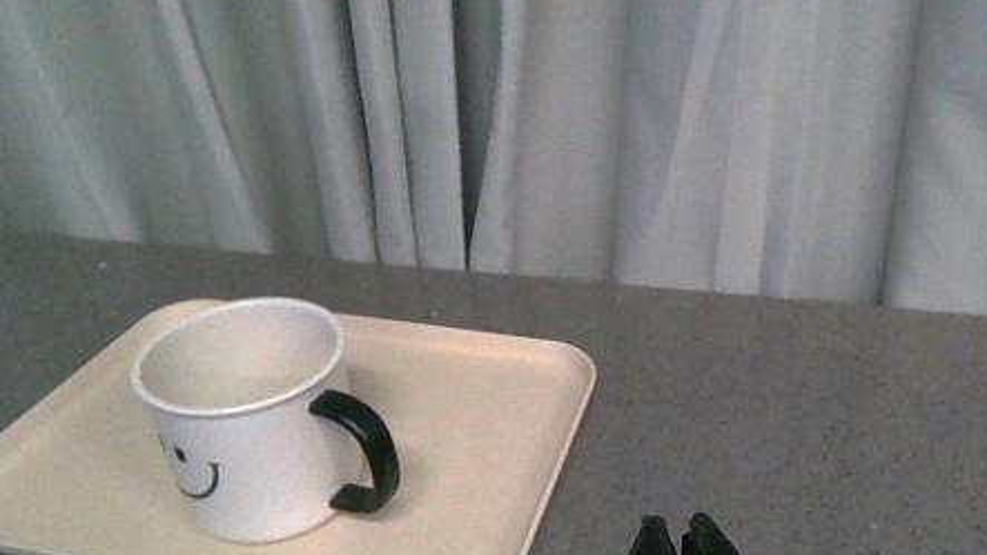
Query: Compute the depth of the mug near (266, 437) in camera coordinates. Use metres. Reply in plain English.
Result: The z-distance from the camera to the mug near (266, 437) is 0.385 m.
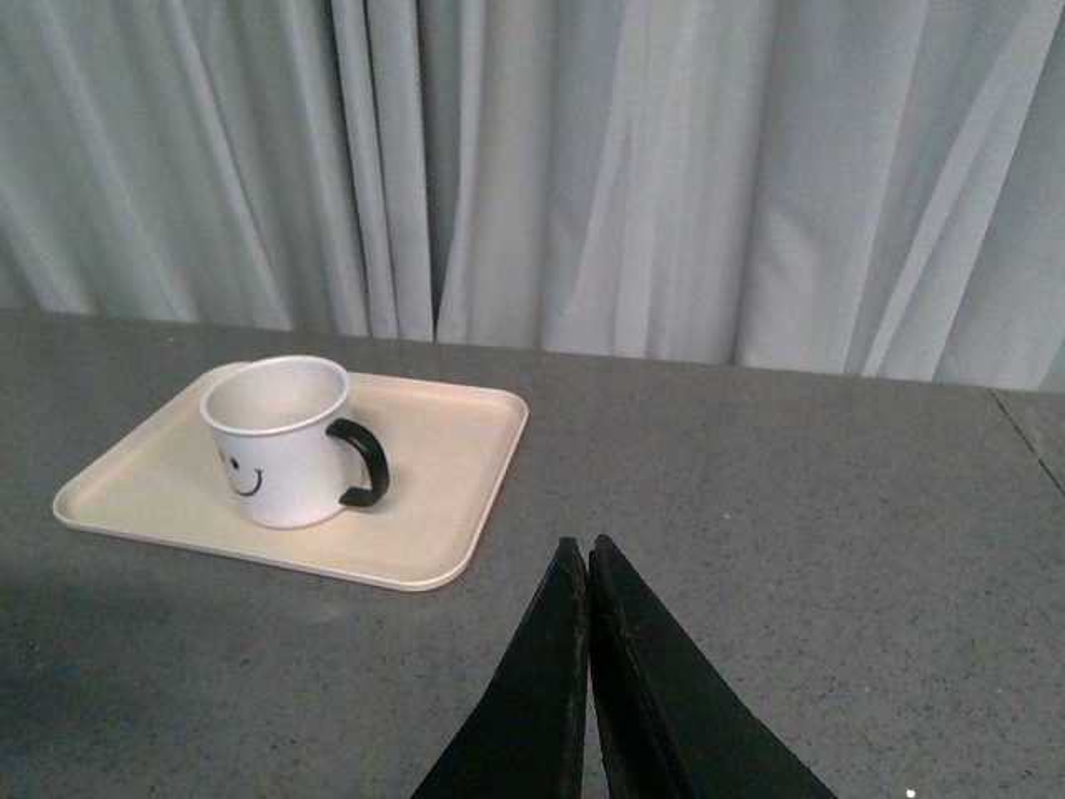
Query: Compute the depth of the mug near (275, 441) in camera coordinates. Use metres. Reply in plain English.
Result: The z-distance from the camera to the mug near (275, 441) is 0.400 m.
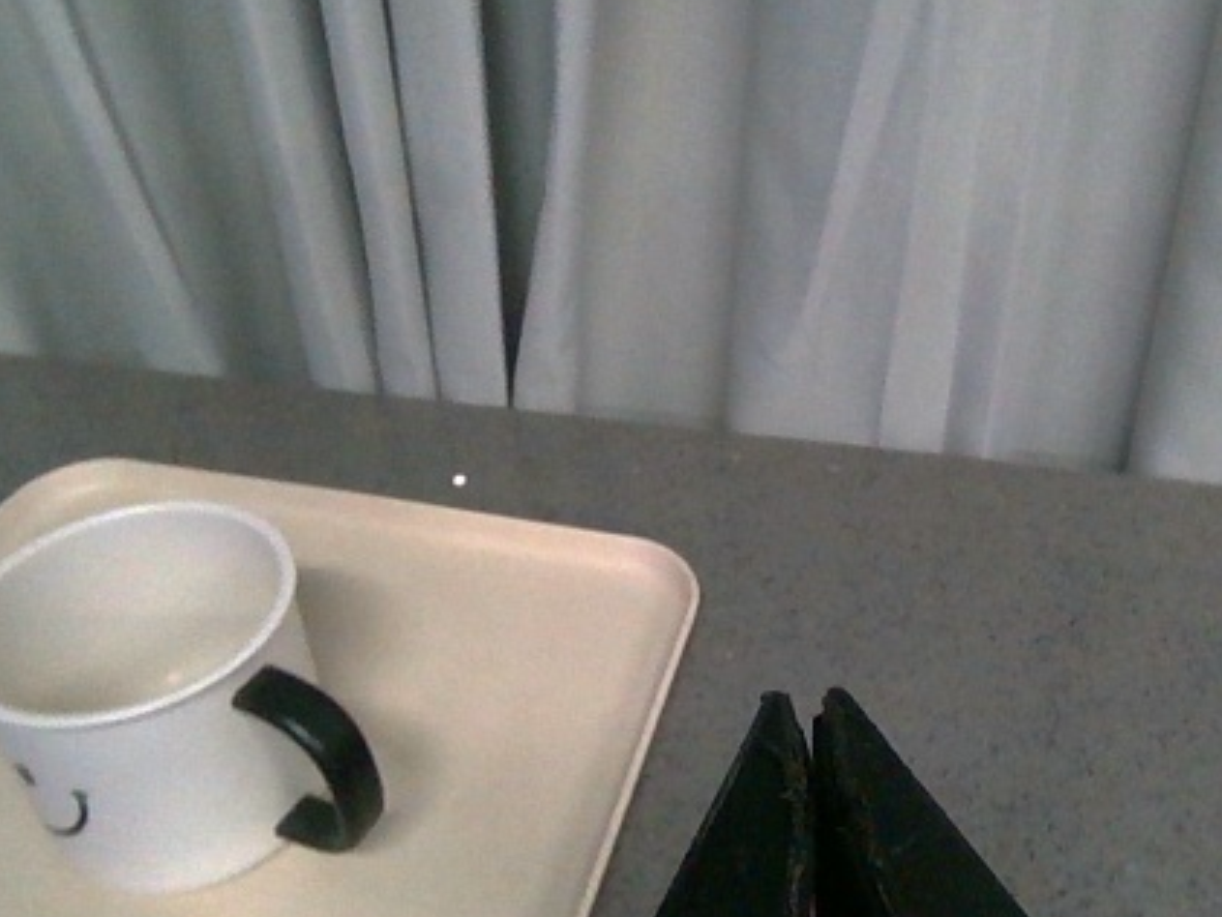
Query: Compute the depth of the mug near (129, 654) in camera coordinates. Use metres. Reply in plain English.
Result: The z-distance from the camera to the mug near (129, 654) is 0.381 m.
